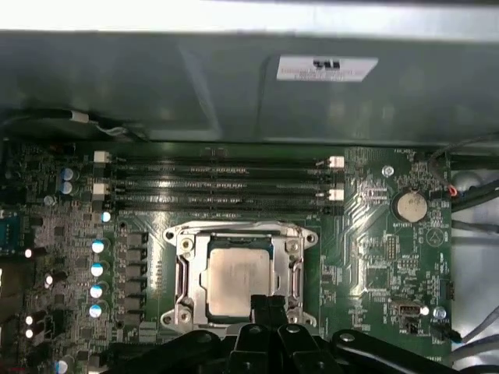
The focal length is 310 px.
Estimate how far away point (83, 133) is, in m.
0.20
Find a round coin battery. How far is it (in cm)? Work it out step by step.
Location: (409, 206)
Endpoints: (399, 195), (422, 218)
Span in pixels = sqrt((422 - 399)^2 + (218 - 195)^2) = 33 px
True span ≈ 2.1 cm
Distance = focal length * true span / span in pixels = 310 * 2.1 / 33 = 19.7 cm
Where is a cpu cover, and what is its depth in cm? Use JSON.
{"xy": [295, 261], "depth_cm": 20.1}
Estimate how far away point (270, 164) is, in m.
0.21
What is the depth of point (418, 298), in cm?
20.6
